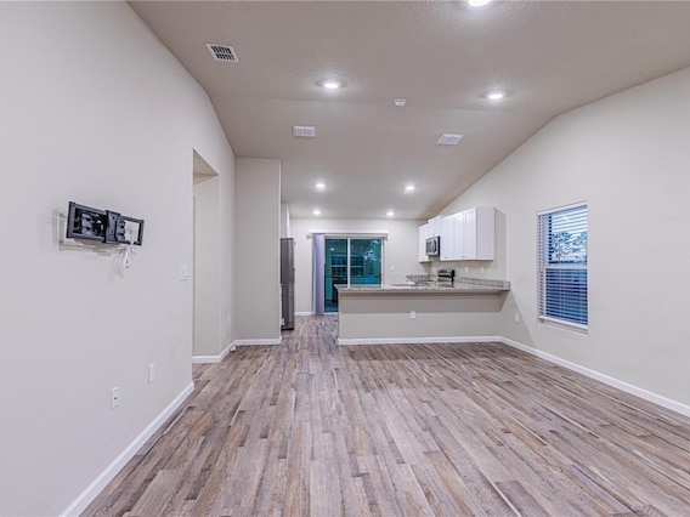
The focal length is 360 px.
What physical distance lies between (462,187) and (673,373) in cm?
417

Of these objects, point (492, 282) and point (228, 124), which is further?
point (492, 282)

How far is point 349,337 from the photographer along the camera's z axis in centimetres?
527

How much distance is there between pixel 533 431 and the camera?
8.37 feet

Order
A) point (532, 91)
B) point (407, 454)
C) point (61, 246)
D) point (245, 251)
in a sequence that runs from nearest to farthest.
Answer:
point (61, 246) → point (407, 454) → point (532, 91) → point (245, 251)

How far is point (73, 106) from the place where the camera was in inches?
66.9

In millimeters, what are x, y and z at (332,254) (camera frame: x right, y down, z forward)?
(-311, -104, 8705)

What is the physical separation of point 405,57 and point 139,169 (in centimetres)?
220

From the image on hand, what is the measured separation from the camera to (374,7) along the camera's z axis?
2.34 metres

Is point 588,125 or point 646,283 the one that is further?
point 588,125

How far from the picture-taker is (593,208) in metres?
3.71

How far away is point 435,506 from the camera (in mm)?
1761

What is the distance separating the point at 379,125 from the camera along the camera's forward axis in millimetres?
4376

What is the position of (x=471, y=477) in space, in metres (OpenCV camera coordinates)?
(0.71, 1.23, 2.00)

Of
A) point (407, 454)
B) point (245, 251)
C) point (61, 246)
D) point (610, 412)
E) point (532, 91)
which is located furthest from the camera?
point (245, 251)

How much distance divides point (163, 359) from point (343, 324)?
2.90 metres

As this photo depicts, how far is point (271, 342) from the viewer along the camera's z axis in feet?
17.2

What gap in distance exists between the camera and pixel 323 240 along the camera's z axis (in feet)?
27.7

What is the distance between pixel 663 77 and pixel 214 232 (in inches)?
179

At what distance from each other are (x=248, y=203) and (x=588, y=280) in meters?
4.32

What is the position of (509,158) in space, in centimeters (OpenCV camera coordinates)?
(236, -144, 512)

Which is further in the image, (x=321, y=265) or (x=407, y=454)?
(x=321, y=265)

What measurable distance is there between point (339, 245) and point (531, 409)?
20.4 ft
